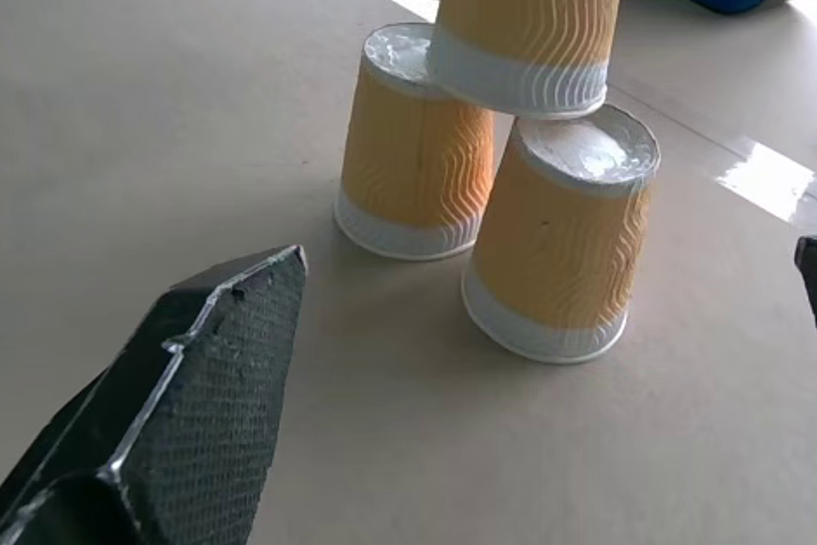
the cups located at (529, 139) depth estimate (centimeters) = 24
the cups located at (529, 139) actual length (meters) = 0.10
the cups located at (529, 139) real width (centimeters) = 6
